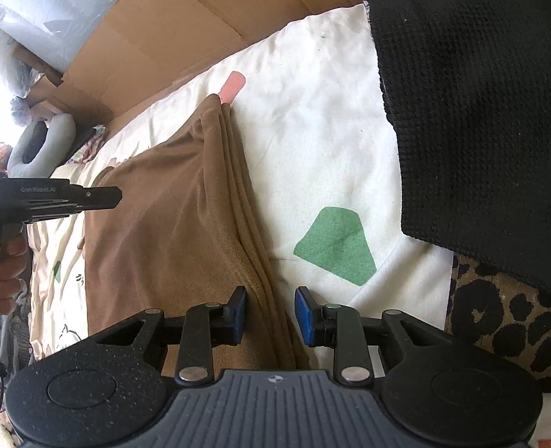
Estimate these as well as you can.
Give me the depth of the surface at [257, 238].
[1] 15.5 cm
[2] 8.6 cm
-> 1
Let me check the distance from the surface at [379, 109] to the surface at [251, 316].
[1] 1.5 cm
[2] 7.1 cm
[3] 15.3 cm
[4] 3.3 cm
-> 3
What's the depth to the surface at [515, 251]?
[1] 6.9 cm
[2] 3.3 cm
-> 1
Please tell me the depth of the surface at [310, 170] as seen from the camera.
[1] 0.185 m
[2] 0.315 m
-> 1
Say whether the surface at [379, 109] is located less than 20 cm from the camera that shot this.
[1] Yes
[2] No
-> 1
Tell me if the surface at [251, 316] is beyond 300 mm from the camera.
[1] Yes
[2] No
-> 2
